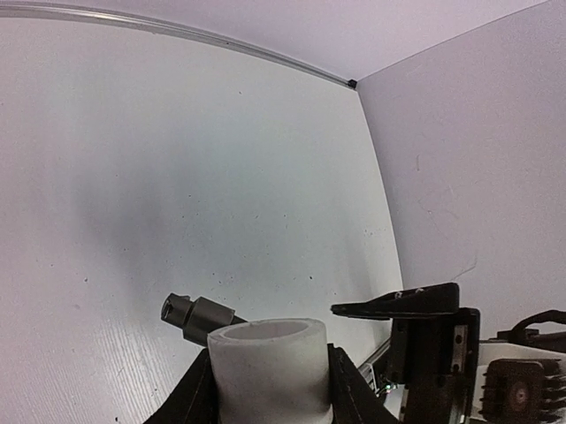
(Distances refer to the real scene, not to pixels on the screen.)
What is the direct line distance between the spot at (258,184) and the spot at (222,208)?
around 8.9 cm
What's the distance to the spot at (222,208) from the camera position?
around 44.8 cm
Report the depth value at the spot at (176,117).
around 42.2 cm
Please tell me the depth of the spot at (200,365) as seen from the camera.
around 7.7 cm
Distance of the spot at (258,184) from the lens?
around 50.8 cm
